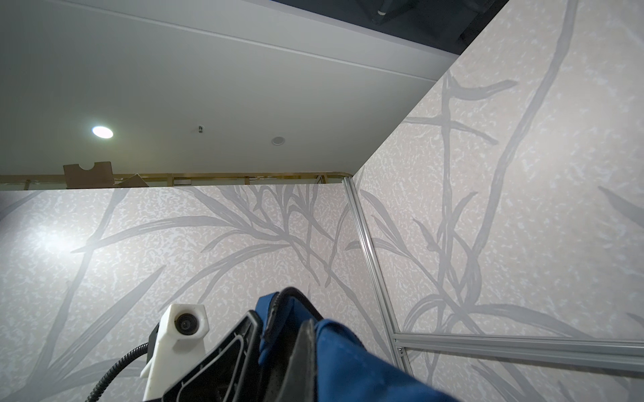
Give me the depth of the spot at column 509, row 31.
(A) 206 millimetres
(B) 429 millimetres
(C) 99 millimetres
B
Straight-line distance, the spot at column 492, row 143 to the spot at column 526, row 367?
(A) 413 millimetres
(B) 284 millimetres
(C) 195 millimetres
A
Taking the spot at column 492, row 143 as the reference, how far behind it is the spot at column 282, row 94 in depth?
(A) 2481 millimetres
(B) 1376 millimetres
B
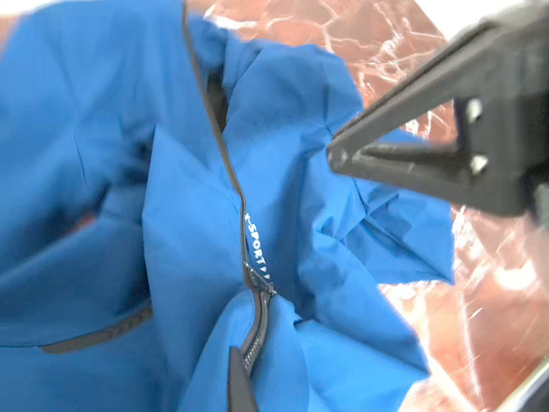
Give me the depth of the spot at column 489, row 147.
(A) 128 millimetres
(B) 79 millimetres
A
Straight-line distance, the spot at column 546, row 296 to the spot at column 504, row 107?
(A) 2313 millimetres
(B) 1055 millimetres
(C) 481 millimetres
C
